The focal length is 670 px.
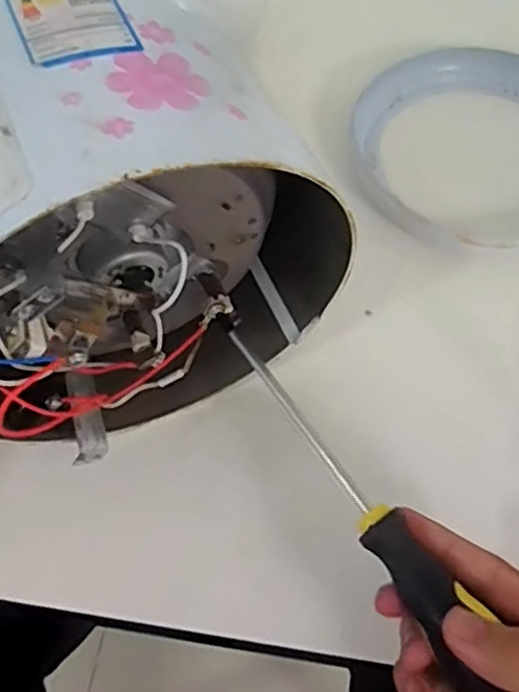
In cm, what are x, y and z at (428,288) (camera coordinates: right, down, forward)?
(11.6, -4.0, 44.9)

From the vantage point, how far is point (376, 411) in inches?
16.78

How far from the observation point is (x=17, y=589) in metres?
0.38

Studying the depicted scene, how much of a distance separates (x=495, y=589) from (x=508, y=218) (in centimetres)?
29.5

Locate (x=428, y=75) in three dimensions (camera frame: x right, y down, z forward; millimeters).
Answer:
(139, -221, 517)

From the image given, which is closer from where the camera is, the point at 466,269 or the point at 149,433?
the point at 149,433

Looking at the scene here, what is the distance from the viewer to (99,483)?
1.316 ft

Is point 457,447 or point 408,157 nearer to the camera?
point 457,447

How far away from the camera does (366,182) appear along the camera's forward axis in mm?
472

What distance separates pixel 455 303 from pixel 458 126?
0.549 feet

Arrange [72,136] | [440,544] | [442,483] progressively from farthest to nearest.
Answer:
[442,483] > [440,544] > [72,136]

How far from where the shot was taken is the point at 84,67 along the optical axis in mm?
259

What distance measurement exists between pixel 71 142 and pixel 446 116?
1.233 feet

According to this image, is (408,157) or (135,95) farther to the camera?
(408,157)

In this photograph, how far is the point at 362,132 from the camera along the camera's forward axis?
1.692 ft

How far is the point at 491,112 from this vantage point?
0.51m

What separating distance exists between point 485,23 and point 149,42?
0.42 metres

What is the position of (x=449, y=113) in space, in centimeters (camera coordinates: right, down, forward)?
(15.6, -19.0, 51.8)

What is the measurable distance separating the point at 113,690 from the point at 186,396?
73.8 centimetres

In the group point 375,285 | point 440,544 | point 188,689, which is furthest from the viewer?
point 188,689

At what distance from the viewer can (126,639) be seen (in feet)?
3.32

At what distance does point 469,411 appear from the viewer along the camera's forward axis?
1.369ft

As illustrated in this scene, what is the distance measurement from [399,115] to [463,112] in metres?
0.05
